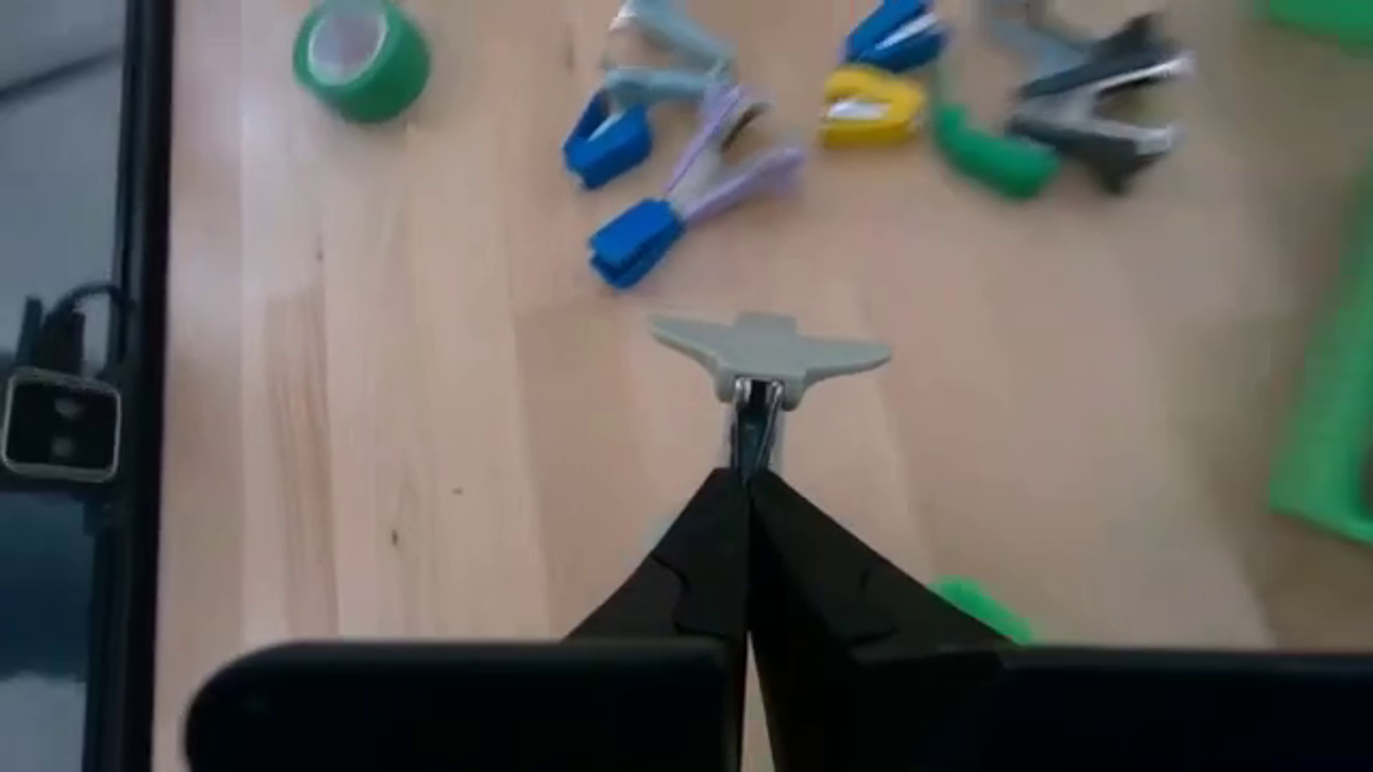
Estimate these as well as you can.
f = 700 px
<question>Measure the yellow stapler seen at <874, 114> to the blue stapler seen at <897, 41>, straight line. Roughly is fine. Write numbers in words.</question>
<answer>three centimetres</answer>
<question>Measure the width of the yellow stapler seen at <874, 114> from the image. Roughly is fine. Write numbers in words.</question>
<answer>four centimetres</answer>
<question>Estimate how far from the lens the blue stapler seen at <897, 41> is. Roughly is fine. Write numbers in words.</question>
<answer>twenty-eight centimetres</answer>
